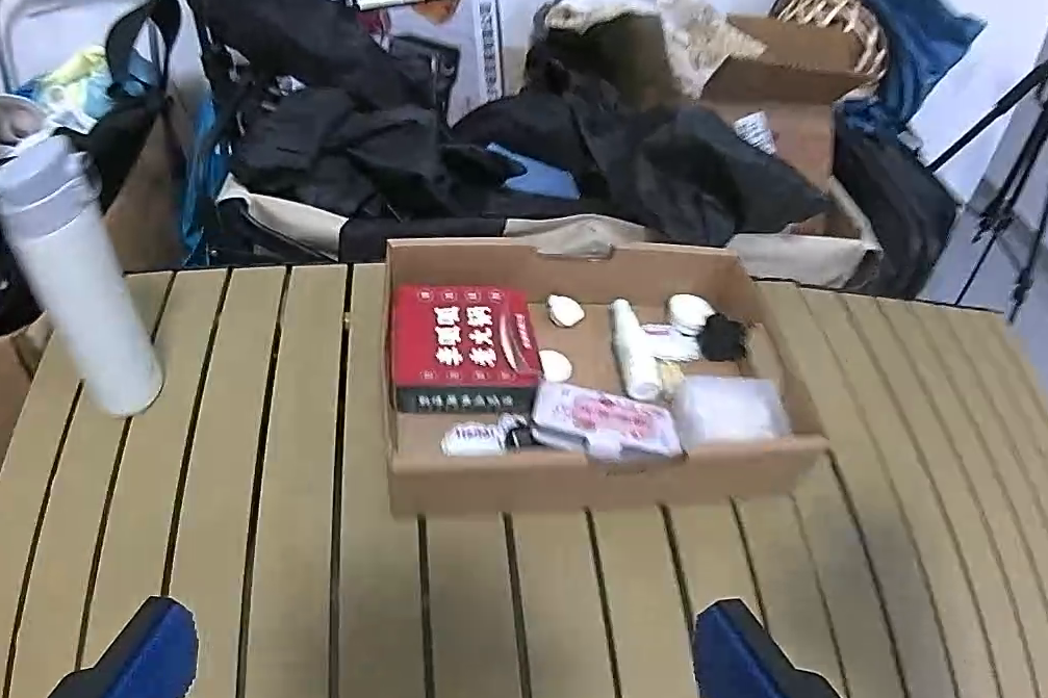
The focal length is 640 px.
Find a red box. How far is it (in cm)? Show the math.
Position in the image: (463, 359)
Endpoints: (388, 348), (539, 349)
Apparent size = √((539 - 388)² + (349 - 348)²) = 151 px
Physical size ≈ 11.2 cm
Depth = focal length × physical size / apparent size = 640 × 11.2 / 151 = 47.5 cm
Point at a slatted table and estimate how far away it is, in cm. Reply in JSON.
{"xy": [281, 596], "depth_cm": 39.5}
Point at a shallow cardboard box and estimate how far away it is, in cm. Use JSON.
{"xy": [604, 482], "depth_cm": 40.9}
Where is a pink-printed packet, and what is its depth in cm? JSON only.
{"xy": [609, 421], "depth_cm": 44.5}
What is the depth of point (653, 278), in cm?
53.7
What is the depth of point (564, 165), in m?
0.76
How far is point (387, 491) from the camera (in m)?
0.44
